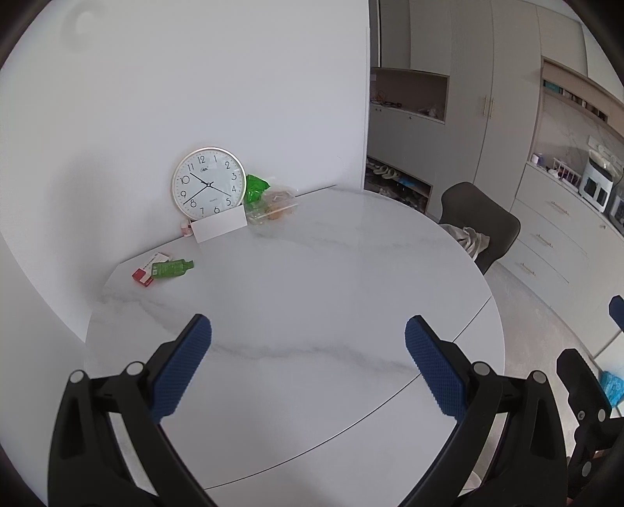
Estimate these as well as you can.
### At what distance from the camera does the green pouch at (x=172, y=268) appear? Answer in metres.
It's roughly 0.672 metres from the lens.

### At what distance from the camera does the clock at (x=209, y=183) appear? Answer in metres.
It's roughly 0.744 metres from the lens.

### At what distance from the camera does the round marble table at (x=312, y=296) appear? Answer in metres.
It's roughly 0.605 metres from the lens.

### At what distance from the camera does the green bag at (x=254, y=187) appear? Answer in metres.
It's roughly 0.843 metres from the lens.

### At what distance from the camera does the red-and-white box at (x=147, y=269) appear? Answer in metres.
It's roughly 0.669 metres from the lens.

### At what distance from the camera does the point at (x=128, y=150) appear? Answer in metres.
It's roughly 0.547 metres from the lens.

